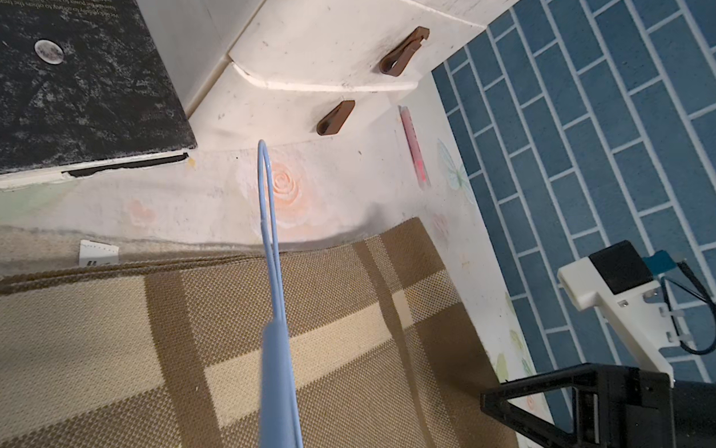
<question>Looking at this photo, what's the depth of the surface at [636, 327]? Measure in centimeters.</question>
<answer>about 28.8 cm</answer>
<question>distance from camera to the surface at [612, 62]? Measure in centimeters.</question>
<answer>about 63.4 cm</answer>
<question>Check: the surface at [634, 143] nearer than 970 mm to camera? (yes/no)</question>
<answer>yes</answer>
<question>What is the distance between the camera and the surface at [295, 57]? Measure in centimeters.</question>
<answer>about 24.0 cm</answer>
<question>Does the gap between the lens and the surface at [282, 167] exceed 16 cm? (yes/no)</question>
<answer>yes</answer>
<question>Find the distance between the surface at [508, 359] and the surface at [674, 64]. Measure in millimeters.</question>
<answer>about 421 mm</answer>
